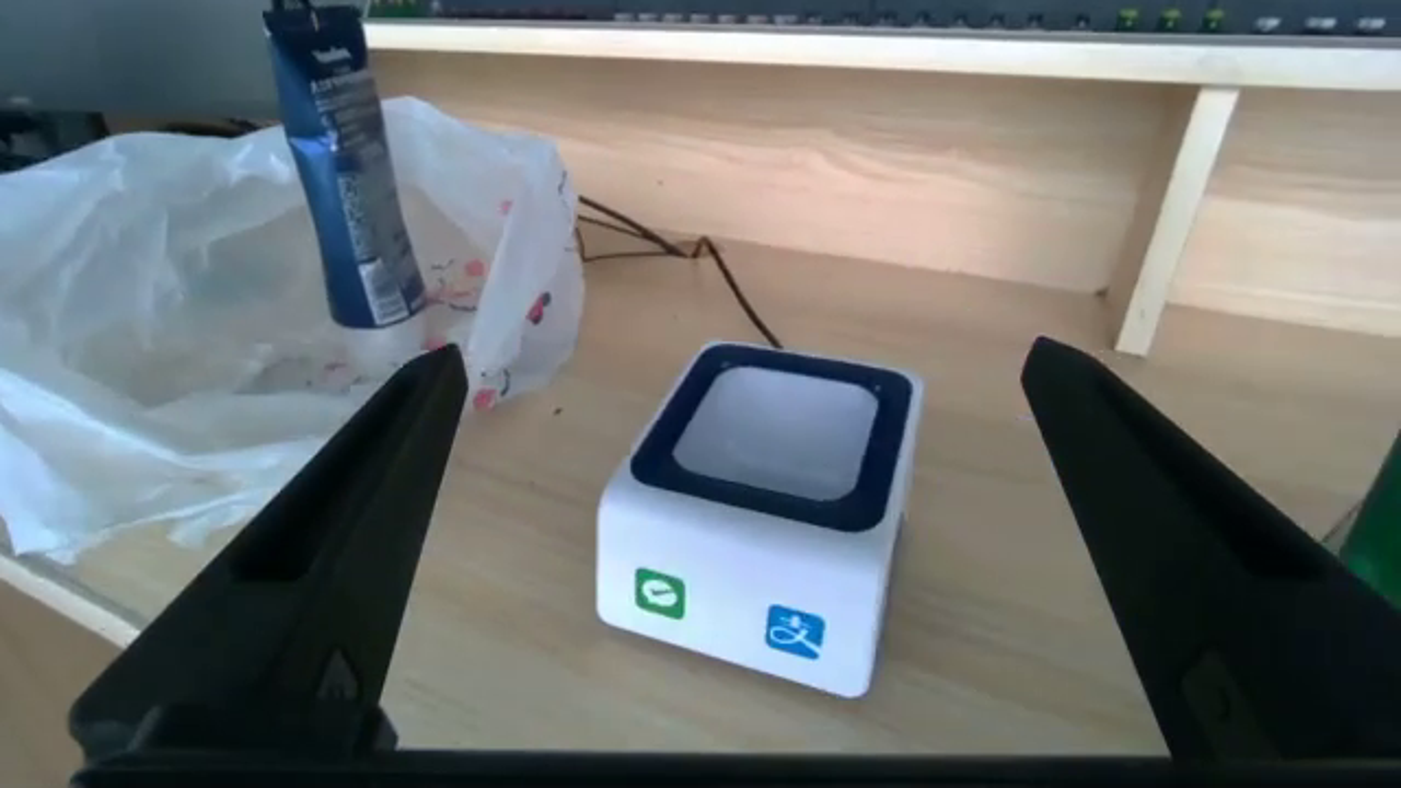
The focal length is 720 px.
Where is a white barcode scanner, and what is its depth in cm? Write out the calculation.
Pixel: (762, 522)
Endpoints: (607, 484), (895, 538)
Span in pixels = sqrt((895 - 607)^2 + (538 - 484)^2) = 293 px
True span: about 9.4 cm
Depth = focal length * true span / span in pixels = 720 * 9.4 / 293 = 23.1 cm
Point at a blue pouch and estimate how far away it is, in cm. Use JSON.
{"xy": [346, 165], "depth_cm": 39.1}
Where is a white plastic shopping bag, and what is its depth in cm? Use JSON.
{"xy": [198, 373], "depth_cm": 41.5}
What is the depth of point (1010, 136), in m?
0.523
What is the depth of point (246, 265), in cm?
43.5
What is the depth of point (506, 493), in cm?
33.7
